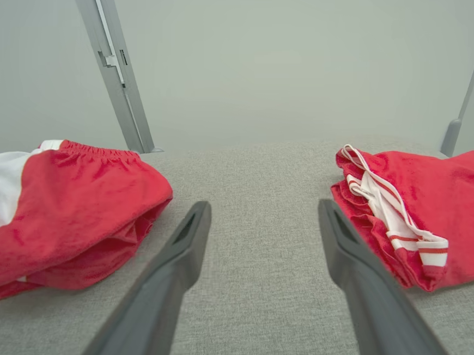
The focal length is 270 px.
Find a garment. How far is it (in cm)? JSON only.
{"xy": [54, 211], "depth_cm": 18.8}
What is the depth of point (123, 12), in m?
0.600
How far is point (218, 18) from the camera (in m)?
0.628
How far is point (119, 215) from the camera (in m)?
0.211
